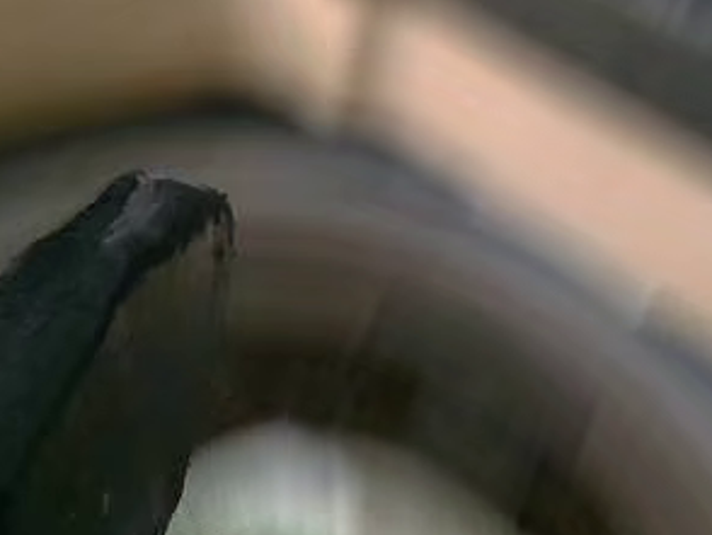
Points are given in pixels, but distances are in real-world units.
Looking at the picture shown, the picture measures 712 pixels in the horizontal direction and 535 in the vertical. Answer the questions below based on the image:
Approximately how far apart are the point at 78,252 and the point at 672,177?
0.33 m

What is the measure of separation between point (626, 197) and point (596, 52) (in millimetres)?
63

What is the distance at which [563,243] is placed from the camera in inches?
16.94

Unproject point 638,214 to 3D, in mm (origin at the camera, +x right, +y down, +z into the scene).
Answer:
(116, -22, 394)

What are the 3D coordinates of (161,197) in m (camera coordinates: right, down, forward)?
(-0.017, -0.007, 0.091)

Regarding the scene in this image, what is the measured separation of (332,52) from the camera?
1.617 feet

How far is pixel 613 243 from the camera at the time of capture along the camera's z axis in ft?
1.33

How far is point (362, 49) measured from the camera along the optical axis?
1.585 ft

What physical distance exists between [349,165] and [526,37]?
0.395 feet

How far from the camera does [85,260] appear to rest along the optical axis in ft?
0.26

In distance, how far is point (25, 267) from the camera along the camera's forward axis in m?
0.08

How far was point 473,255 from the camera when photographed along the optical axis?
46.5 centimetres

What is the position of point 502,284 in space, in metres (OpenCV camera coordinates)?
(0.069, 0.008, 0.456)

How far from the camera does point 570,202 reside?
1.380 ft

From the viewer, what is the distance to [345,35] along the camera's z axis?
486 millimetres
